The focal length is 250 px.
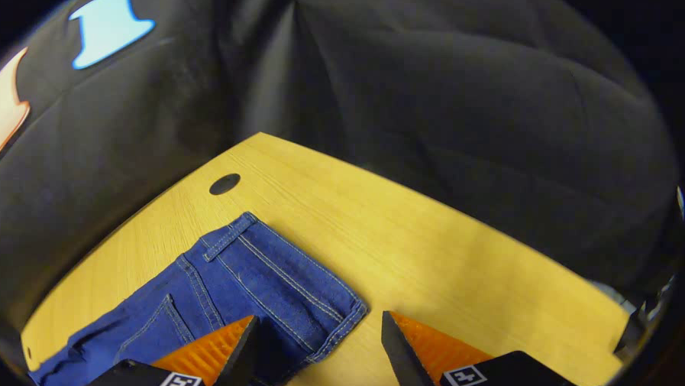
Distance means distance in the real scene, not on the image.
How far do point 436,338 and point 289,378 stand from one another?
4.19 inches

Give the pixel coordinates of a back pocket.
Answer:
[158,326]

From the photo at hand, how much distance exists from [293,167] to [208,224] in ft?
0.515

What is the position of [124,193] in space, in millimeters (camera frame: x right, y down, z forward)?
(-420, -15, 333)

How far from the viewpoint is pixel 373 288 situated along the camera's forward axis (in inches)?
7.11

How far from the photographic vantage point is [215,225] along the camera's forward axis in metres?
0.269

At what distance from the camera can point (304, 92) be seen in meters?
0.585

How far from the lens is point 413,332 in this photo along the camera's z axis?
10.8 cm

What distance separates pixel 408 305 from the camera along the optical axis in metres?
0.163

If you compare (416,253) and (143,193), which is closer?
(416,253)

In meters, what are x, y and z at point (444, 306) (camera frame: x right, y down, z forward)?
(0.081, 0.096, 0.156)

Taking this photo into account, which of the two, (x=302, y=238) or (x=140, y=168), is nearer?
(x=302, y=238)

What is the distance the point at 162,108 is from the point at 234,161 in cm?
19.2

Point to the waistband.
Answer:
(318,310)

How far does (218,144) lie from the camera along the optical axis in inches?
18.09

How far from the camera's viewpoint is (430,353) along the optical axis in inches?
3.28

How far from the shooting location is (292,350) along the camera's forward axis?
0.130 m

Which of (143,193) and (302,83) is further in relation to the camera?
(302,83)

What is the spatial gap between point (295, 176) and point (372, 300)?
22.2 centimetres
